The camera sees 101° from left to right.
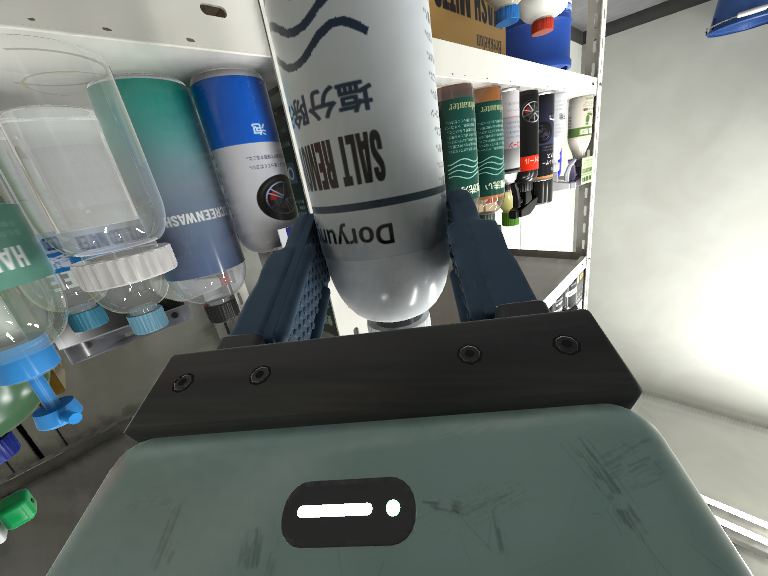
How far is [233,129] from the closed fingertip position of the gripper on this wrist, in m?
0.167

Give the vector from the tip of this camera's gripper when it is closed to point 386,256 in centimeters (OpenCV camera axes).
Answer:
(0.1, 1.6, -3.1)

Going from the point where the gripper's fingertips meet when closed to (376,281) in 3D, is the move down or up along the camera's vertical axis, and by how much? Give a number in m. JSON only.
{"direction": "down", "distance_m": 0.026}

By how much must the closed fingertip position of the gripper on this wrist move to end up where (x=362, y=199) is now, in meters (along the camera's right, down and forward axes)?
(-0.008, -0.003, -0.038)

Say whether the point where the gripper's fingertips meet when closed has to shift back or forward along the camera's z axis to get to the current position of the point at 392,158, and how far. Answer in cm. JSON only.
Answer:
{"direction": "back", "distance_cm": 4.2}

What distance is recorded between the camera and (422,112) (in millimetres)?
110

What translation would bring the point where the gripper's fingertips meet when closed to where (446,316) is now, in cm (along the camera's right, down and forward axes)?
(15.0, 9.7, 61.4)

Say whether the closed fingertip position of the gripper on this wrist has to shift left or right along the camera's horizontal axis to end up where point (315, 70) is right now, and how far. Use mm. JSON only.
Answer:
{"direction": "left", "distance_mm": 22}

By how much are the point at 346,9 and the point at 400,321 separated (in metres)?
0.114

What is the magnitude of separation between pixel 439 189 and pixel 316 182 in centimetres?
4.7

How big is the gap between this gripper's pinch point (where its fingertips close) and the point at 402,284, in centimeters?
3.8

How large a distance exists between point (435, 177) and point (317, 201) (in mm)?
46

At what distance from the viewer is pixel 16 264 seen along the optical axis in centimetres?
19.0

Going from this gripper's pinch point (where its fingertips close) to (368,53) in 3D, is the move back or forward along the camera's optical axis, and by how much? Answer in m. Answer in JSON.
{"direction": "back", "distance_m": 0.053}

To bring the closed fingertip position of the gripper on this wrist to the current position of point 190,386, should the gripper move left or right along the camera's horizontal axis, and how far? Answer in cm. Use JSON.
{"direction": "left", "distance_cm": 4.2}

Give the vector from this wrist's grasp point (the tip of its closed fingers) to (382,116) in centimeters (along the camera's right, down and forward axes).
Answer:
(-0.1, -2.8, -4.7)

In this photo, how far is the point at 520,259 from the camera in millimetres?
1061

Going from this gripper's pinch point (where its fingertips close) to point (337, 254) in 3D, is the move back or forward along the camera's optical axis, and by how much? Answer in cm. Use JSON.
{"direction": "back", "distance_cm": 2.4}

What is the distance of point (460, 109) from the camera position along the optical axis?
401 millimetres

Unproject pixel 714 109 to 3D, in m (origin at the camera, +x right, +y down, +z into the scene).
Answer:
(1.840, -0.994, 1.765)
